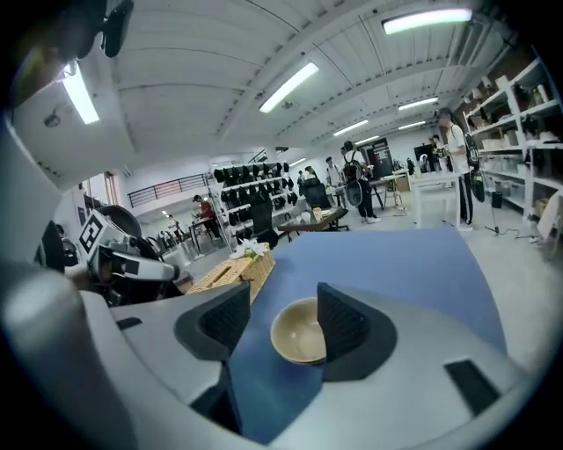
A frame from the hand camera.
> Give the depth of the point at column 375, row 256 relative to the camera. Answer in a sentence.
Looking through the camera, the point at column 375, row 256 is about 0.355 m away.
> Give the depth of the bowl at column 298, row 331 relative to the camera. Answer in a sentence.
Looking through the camera, the bowl at column 298, row 331 is about 0.203 m away.
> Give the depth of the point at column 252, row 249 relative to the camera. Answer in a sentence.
Looking through the camera, the point at column 252, row 249 is about 0.427 m away.
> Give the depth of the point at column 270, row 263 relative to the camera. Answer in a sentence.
Looking through the camera, the point at column 270, row 263 is about 0.487 m away.
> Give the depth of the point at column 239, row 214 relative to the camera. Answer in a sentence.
Looking through the camera, the point at column 239, row 214 is about 2.558 m away.
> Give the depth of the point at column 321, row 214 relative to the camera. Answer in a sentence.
Looking through the camera, the point at column 321, row 214 is about 1.307 m away.
